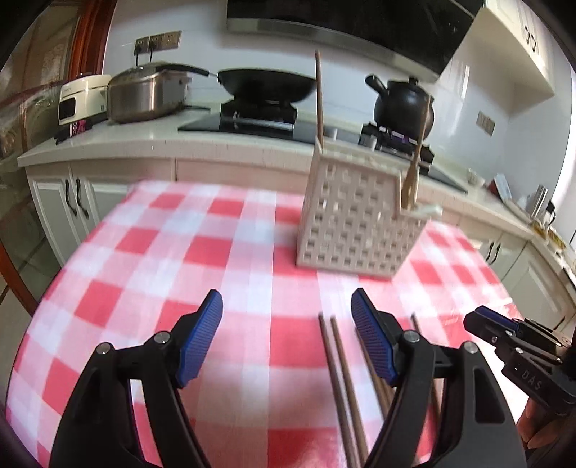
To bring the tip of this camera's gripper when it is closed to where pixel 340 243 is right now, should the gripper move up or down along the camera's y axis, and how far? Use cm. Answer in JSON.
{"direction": "up", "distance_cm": 2.8}

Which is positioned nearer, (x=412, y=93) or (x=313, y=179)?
(x=313, y=179)

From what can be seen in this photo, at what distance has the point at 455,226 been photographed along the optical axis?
50.2 centimetres

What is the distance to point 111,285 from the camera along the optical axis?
0.194 meters

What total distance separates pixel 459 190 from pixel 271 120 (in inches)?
22.62

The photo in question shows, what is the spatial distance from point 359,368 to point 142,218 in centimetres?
36.1

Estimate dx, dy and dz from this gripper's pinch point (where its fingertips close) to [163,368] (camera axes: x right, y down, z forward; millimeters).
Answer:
(-40, 8, -75)

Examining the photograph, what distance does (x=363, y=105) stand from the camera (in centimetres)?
82.0

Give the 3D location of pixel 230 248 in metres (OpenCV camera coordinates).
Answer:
(-0.075, 0.015, 0.286)

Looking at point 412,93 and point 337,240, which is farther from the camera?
point 412,93

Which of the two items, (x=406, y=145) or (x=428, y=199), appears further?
(x=406, y=145)

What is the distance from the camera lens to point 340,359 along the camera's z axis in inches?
7.24

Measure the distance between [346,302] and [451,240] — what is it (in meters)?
0.381

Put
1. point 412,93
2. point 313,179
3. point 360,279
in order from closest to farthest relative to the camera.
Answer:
1. point 313,179
2. point 360,279
3. point 412,93

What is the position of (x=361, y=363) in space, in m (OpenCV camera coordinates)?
(0.072, 0.122, 0.181)

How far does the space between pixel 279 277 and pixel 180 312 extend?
0.395 ft

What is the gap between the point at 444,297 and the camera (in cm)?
26.9

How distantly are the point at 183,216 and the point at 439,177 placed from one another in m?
0.646

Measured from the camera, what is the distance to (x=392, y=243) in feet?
0.823

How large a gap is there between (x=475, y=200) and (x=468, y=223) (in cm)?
7.4

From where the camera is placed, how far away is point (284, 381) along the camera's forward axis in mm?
161

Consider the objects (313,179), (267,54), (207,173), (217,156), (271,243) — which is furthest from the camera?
(267,54)

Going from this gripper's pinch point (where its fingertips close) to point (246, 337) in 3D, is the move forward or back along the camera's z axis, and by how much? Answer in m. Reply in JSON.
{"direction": "forward", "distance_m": 0.060}

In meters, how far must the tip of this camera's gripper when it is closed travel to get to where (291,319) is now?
0.098

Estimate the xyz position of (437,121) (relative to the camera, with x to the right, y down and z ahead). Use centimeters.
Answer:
(76.3, -58.6, 81.9)

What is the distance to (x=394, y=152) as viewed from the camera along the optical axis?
583 mm

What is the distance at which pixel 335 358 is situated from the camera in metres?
0.183
